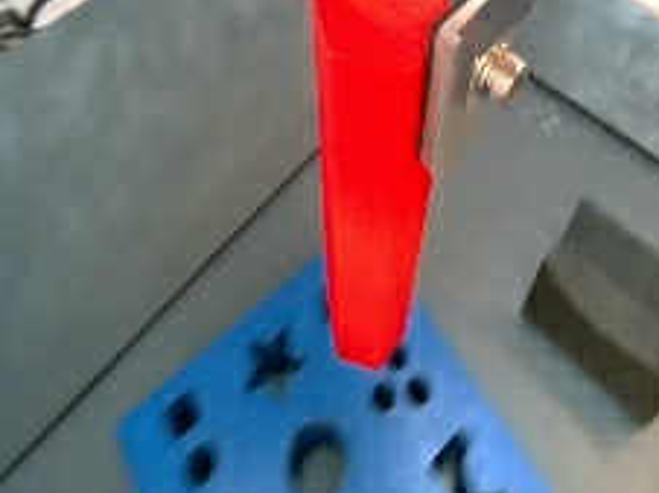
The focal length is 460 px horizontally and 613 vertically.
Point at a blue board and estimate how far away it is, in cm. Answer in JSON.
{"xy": [269, 441], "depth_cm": 32.9}
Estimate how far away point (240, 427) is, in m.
0.33
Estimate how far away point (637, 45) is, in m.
0.52
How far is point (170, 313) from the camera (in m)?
0.43
